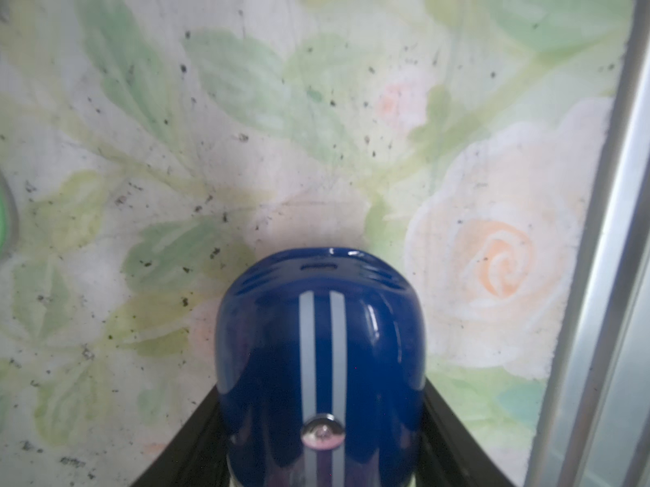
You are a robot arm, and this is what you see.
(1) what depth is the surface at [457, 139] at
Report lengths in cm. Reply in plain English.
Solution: 8.7cm.
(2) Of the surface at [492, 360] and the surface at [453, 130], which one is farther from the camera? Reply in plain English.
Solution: It's the surface at [492, 360].
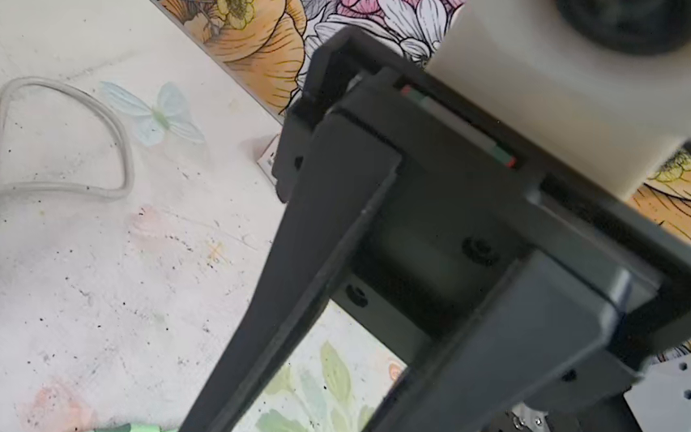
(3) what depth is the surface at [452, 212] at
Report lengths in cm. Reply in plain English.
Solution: 12.5cm.
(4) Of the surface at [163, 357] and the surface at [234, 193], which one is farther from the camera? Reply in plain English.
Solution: It's the surface at [234, 193].
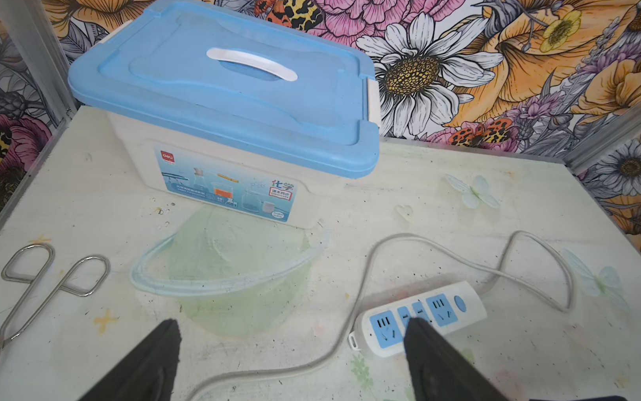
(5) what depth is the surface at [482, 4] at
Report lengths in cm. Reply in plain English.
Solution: 45.4cm.
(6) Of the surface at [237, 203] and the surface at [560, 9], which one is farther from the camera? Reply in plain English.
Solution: It's the surface at [560, 9].
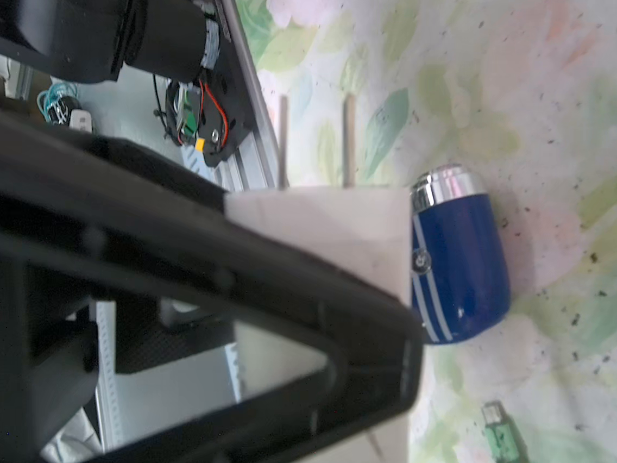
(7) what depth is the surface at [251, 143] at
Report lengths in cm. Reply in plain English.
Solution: 29.9cm.
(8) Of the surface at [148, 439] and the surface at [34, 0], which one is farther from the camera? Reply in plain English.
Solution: It's the surface at [34, 0].
